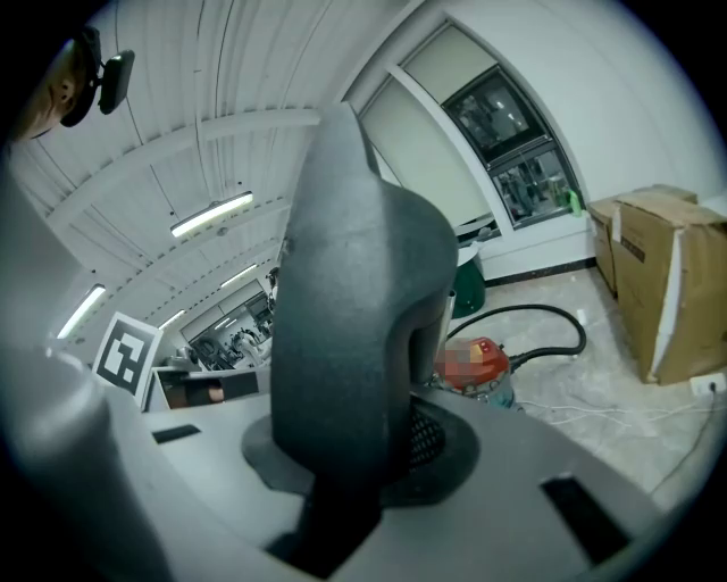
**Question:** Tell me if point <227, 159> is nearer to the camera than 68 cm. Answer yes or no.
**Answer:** no

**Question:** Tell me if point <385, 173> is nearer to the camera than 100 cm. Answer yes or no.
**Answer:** no

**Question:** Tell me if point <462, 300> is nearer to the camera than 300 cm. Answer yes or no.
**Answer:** yes

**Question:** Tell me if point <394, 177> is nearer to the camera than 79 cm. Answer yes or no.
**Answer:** no

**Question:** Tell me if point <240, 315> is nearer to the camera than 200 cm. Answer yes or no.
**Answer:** no

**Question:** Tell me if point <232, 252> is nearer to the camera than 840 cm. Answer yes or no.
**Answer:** yes

